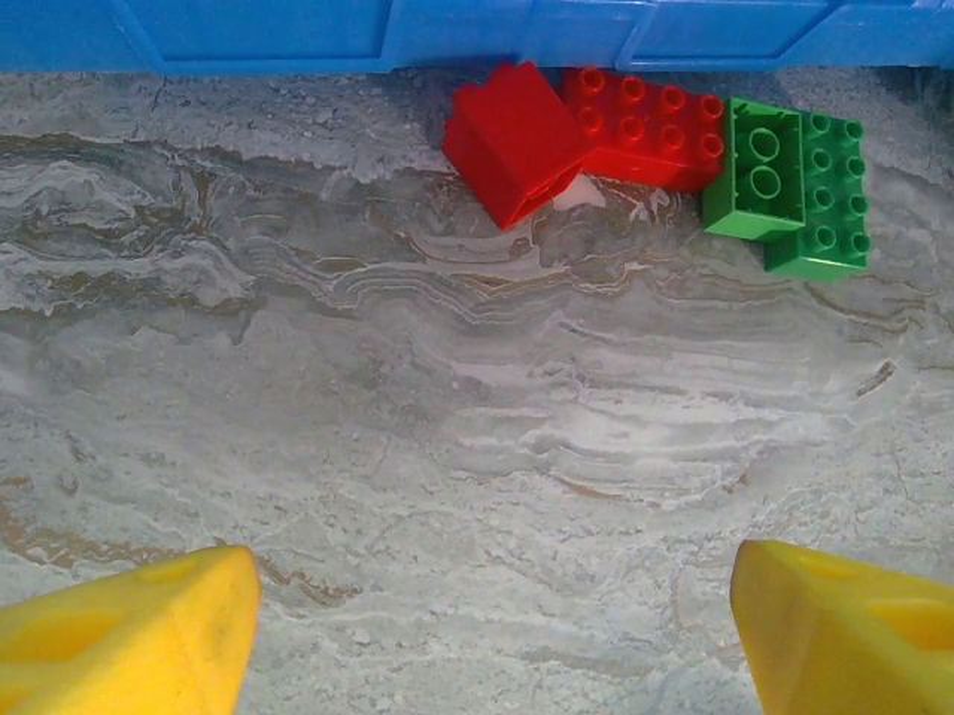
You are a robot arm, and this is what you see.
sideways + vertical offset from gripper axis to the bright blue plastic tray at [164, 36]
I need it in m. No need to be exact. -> Move 0.09 m left and 0.08 m up.
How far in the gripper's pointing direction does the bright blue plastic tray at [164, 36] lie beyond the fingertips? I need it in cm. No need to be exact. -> Something like 12 cm.
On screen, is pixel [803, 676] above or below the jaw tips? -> Pixel [803, 676] appears below the jaw tips in the frame.
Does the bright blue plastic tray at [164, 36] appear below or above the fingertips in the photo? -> The bright blue plastic tray at [164, 36] appears above the fingertips in the photo.
